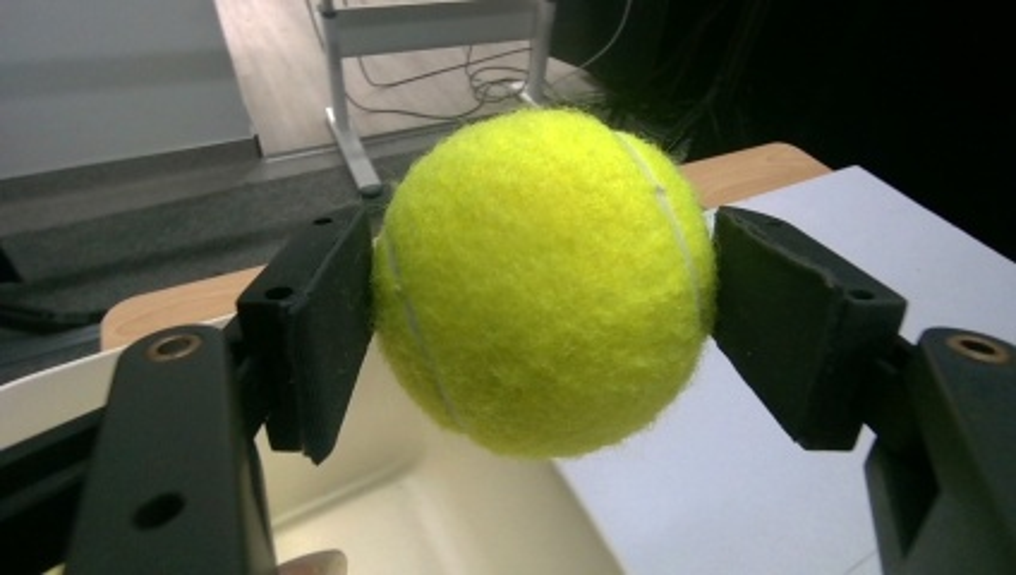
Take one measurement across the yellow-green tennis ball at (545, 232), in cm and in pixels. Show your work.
Real span ≈ 5.4 cm
Edge pixels: (545, 111), (545, 456)
Apparent span = 456 - 111 = 345 px
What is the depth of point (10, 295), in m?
1.207
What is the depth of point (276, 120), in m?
1.845
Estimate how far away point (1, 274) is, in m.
1.082
